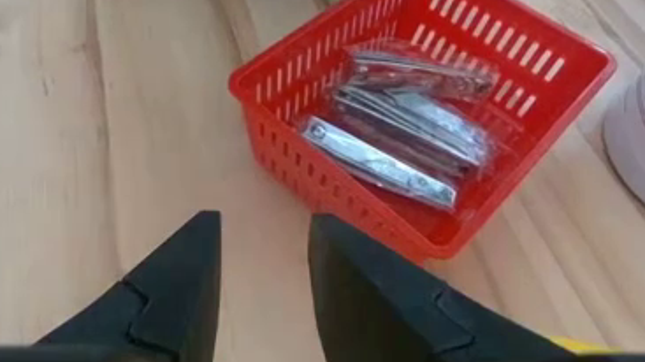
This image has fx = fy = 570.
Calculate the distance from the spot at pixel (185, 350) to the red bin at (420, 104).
approx. 260 millimeters

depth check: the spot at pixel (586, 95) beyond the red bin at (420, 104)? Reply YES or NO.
NO

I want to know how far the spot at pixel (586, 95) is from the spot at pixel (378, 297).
approx. 223 millimeters

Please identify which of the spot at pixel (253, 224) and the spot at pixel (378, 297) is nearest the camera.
the spot at pixel (378, 297)

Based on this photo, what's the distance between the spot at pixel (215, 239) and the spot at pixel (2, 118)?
approx. 232 millimeters

